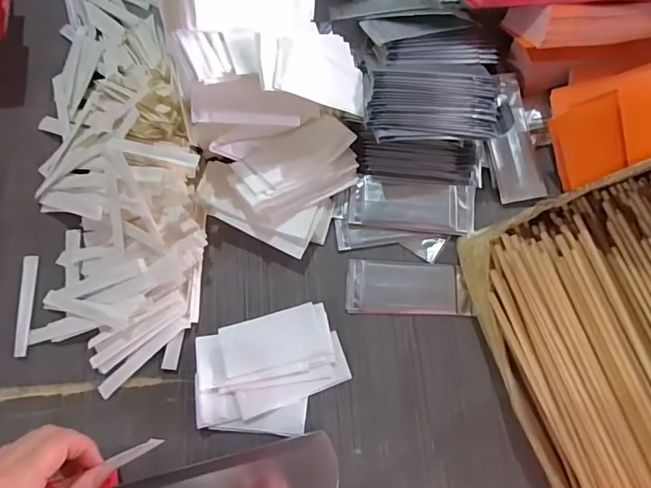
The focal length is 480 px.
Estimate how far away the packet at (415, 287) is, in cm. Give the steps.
Edges: (345, 286), (465, 289)
Real size: about 11.3 cm
Size in pixels = sqrt((465 - 345)^2 + (289 - 286)^2) = 120 px
Distance = focal length * real size / size in pixels = 480 * 11.3 / 120 = 45.2 cm
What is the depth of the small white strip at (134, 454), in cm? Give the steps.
Edges: (108, 466), (164, 440)
Real size: about 4.5 cm
Size in pixels = sqrt((164 - 108)^2 + (466 - 440)^2) = 62 px
Distance = focal length * real size / size in pixels = 480 * 4.5 / 62 = 34.8 cm
